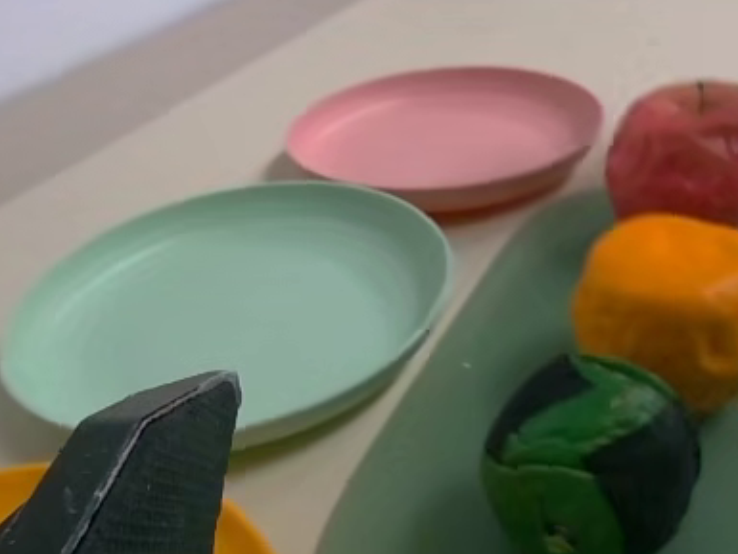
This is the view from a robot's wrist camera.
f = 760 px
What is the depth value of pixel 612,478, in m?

Approx. 0.176 meters

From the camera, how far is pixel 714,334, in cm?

Approx. 21.9 centimeters

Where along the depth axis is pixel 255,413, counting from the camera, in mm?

Approx. 288 millimeters

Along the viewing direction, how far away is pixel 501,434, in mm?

Approx. 195 millimeters

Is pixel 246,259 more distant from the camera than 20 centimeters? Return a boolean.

True

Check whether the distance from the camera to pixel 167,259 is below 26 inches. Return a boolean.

True

